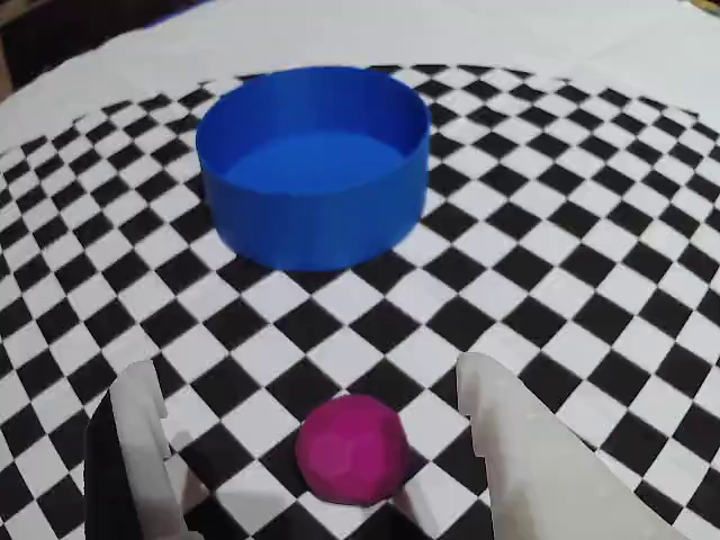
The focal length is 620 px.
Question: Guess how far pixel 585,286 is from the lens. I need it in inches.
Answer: 9.5 inches

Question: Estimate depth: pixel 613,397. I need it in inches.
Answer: 8.0 inches

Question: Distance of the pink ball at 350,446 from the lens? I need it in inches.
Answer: 6.3 inches

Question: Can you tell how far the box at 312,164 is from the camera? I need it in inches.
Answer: 11.5 inches

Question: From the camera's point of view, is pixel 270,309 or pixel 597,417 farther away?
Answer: Pixel 270,309

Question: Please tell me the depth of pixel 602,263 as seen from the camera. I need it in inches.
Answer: 9.8 inches

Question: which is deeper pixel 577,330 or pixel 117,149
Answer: Pixel 117,149

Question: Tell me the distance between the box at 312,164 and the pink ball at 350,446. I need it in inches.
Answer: 6.6 inches

